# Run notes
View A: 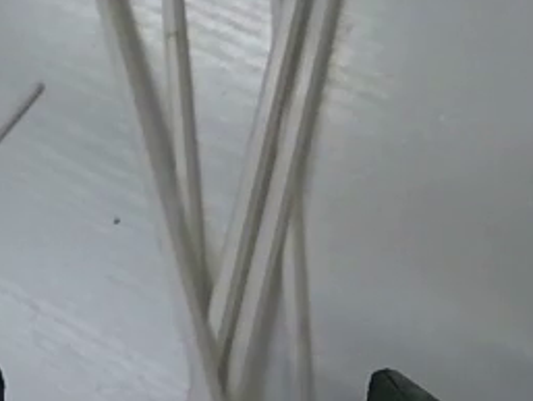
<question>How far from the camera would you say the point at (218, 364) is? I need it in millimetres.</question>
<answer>~244 millimetres</answer>
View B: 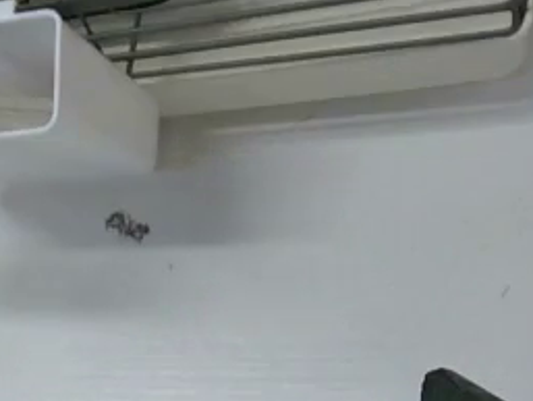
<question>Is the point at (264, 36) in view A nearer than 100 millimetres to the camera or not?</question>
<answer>no</answer>
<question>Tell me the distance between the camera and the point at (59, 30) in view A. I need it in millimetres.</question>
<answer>~245 millimetres</answer>
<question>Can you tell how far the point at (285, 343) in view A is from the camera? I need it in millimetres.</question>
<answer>~239 millimetres</answer>
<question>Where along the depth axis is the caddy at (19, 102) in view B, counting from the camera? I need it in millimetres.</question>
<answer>~352 millimetres</answer>
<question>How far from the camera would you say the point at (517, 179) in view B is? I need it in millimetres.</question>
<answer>~403 millimetres</answer>
